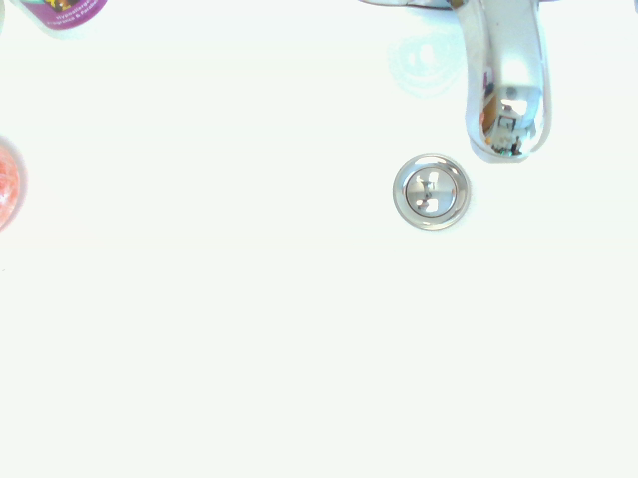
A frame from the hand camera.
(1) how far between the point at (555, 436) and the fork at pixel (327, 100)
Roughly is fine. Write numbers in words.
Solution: Not in the image
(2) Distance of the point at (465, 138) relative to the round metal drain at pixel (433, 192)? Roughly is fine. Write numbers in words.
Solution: Five centimetres
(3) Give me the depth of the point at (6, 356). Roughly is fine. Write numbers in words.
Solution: Forty-seven centimetres
